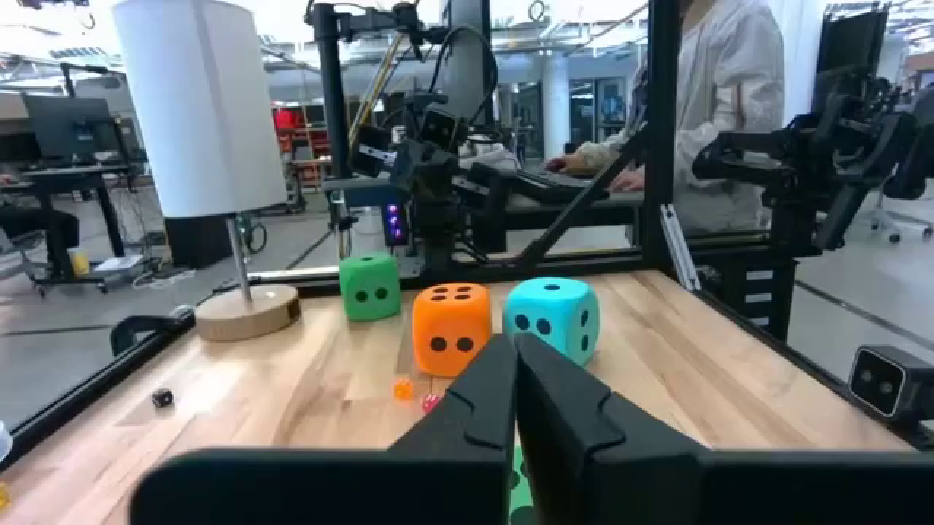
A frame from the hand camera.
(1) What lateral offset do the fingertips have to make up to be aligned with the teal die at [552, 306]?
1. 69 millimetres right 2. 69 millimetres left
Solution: 1.
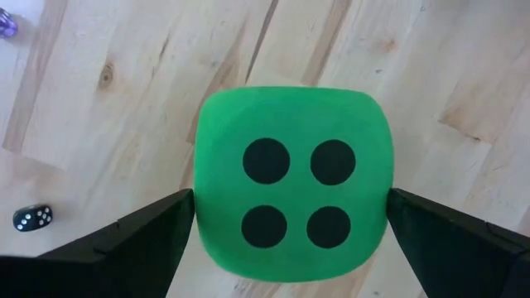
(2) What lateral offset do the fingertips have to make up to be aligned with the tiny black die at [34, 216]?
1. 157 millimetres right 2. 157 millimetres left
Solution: 2.
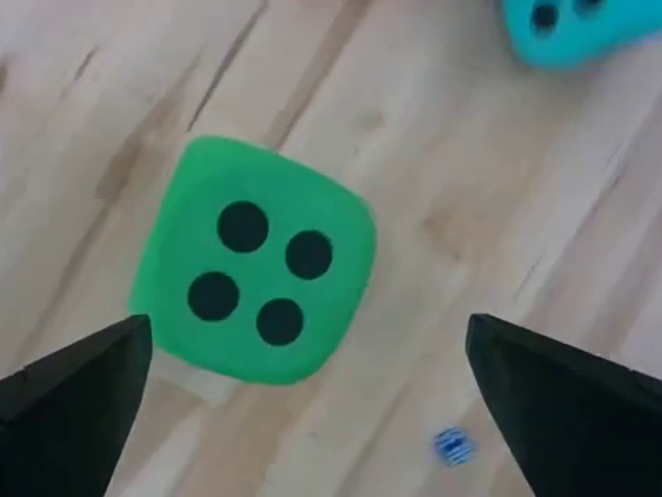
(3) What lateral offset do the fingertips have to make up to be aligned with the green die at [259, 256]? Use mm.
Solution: 14 millimetres left.
